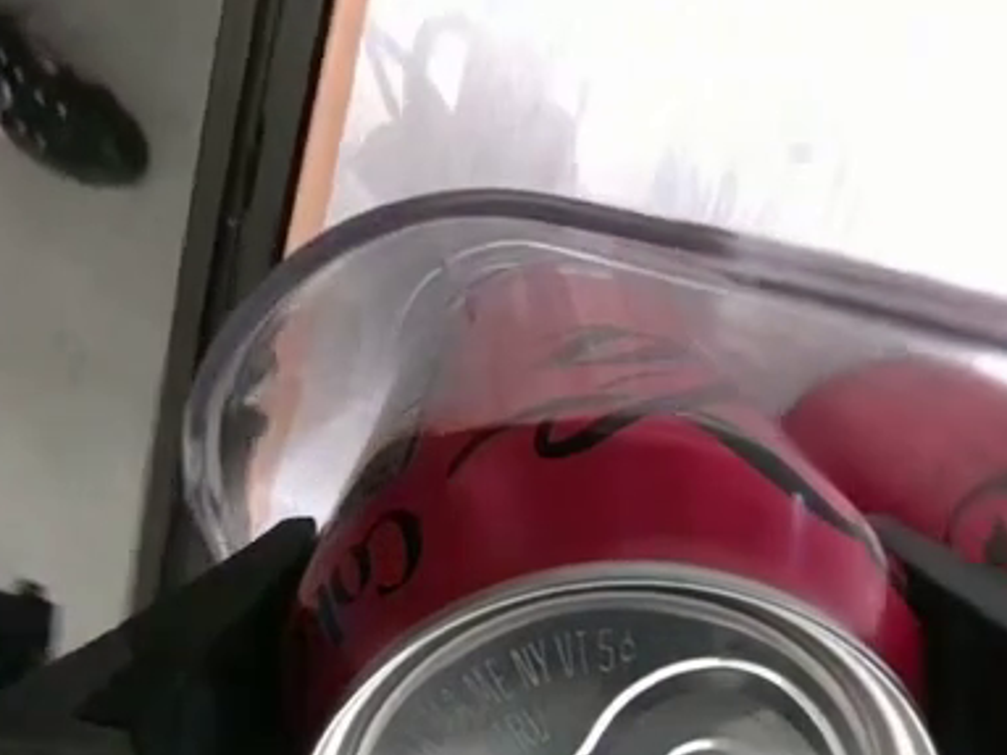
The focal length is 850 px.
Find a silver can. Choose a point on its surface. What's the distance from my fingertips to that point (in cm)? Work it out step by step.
Where the fingertips would meet: at (586, 550), depth ≈ 10.9 cm
Silver can: at (629, 722), depth ≈ 6.9 cm
Forward = object depth - fingertip depth = 6.9 - 10.9 = -4.0 cm
Right of the fingertips ≈ 0.0 cm
Down from the fingertips ≈ 0.7 cm
Straight-line distance = sqrt(forward^2 + right^2 + down^2) = sqrt((-4.0)^2 + 0.0^2 + 0.7^2) = 4.1 cm
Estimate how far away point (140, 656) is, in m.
0.069
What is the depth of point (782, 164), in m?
0.192
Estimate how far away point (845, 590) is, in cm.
7.1
